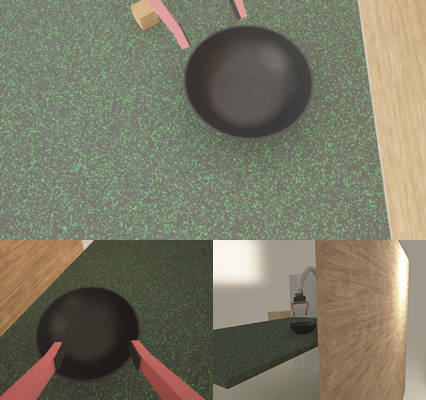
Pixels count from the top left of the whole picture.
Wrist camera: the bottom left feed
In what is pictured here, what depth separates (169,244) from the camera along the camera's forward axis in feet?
1.379

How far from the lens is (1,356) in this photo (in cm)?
23.8

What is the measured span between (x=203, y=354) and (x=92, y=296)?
0.241 m

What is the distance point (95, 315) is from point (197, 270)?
1.001 feet

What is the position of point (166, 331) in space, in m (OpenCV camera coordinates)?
(0.123, 0.024, 0.267)

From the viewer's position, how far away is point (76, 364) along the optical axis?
0.710 ft

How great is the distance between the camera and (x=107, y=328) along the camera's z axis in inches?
10.45

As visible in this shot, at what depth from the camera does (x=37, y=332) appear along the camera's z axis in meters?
0.200

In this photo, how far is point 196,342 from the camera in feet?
0.836

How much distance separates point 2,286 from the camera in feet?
1.608

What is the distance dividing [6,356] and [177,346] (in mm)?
358

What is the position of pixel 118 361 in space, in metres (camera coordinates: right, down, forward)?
(0.018, 0.069, 0.200)

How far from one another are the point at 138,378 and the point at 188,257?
14.76 inches

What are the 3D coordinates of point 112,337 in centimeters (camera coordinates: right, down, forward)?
(1.1, 3.7, 25.4)

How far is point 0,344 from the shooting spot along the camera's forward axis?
25.3cm

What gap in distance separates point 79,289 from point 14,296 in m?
0.508

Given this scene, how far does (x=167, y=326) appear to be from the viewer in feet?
0.895

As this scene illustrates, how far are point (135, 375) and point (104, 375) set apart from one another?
79 millimetres
